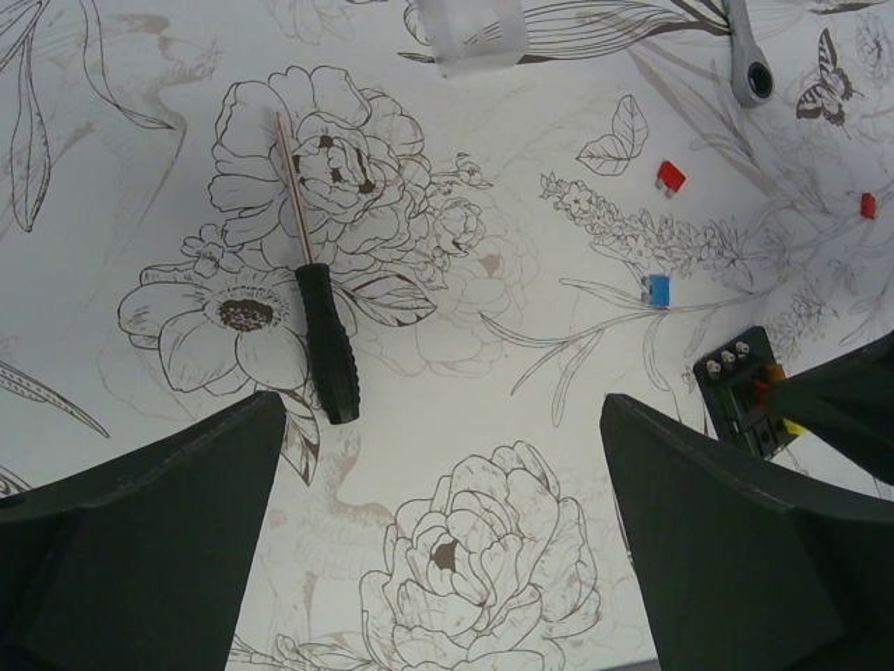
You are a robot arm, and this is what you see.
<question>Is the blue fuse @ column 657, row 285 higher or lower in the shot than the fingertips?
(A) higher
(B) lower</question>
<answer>(A) higher</answer>
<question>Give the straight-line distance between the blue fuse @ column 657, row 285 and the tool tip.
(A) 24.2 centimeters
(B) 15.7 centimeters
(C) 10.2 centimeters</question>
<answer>(A) 24.2 centimeters</answer>
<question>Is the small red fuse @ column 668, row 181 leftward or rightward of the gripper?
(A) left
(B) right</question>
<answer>(B) right</answer>
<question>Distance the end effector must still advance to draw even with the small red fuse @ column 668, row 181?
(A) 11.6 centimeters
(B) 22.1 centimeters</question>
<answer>(B) 22.1 centimeters</answer>
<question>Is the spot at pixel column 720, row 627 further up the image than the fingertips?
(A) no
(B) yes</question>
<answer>(A) no</answer>
